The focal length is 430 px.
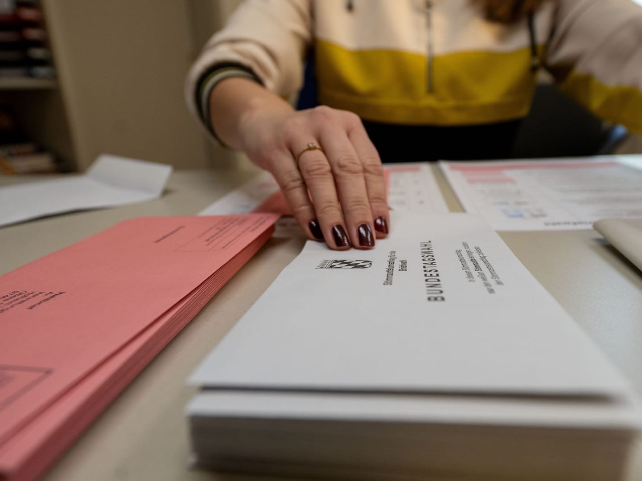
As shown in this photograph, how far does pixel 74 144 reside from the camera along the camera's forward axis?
1.66m

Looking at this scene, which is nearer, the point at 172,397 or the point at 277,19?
the point at 172,397

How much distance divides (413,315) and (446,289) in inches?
1.7

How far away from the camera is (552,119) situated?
1381 mm

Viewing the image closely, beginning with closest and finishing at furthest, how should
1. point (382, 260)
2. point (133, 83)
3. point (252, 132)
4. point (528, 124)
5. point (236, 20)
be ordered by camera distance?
point (382, 260), point (252, 132), point (236, 20), point (528, 124), point (133, 83)

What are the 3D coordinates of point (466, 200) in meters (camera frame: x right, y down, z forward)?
(0.19, -0.05, 0.54)

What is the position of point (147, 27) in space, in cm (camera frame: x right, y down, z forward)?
(-74, -91, 186)

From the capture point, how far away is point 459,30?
89cm

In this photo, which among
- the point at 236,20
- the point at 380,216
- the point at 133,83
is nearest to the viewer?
the point at 380,216

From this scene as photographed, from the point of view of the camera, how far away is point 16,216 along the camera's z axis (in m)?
0.56

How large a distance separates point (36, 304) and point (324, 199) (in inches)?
9.3

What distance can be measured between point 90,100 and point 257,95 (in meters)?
1.44

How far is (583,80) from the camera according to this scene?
810 mm

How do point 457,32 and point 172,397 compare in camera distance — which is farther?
point 457,32

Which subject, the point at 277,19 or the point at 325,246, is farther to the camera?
the point at 277,19

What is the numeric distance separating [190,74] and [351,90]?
1.11 feet

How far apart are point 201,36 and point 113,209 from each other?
1572mm

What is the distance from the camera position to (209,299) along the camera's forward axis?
12.4 inches

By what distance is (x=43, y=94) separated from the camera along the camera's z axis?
1656mm

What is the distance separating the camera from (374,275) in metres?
0.29

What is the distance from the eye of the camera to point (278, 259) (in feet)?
1.30

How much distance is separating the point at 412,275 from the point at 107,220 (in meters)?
0.41

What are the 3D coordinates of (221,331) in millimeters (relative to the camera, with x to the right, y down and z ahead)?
(-63, 58, 278)
